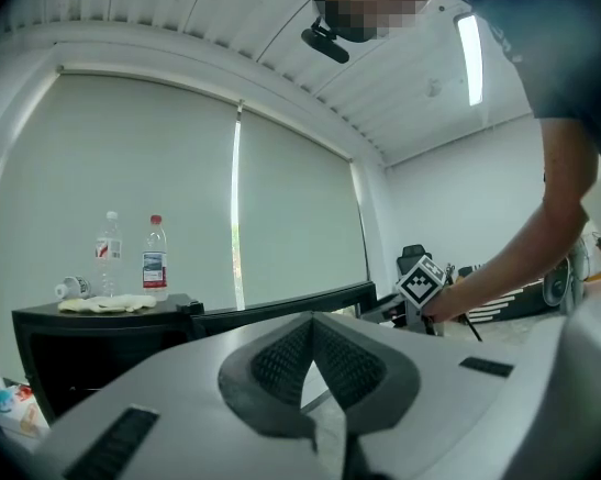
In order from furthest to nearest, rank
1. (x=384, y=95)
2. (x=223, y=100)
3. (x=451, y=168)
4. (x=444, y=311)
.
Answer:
(x=451, y=168) > (x=384, y=95) > (x=223, y=100) > (x=444, y=311)

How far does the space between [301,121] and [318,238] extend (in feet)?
4.307

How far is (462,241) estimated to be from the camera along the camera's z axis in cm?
198.4

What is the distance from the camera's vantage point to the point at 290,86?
52.89 inches

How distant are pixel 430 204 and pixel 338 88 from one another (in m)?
2.281

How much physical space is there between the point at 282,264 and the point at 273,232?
0.847 feet

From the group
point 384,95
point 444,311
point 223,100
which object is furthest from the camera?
point 384,95

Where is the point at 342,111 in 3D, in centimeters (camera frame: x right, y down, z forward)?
(53.3, -167.8, 178.5)

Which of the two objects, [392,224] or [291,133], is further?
[392,224]

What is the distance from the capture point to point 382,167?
278.2 cm

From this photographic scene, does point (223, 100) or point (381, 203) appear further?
point (381, 203)

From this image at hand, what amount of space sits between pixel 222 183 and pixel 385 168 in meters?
2.977

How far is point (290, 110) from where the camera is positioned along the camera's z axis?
1.464 m

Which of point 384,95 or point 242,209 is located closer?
point 242,209

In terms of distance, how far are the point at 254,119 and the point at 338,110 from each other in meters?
1.163

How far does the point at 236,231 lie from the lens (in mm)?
1089

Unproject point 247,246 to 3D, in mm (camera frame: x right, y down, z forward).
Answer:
(-363, 47, 1124)

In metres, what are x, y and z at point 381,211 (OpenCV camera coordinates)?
(1.192, -0.414, 2.259)

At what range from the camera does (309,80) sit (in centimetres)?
133.8

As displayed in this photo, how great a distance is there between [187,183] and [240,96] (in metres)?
0.987

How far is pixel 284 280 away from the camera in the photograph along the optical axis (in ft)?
4.130

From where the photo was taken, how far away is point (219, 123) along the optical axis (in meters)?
1.100

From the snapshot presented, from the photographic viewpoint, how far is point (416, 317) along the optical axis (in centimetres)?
26.5
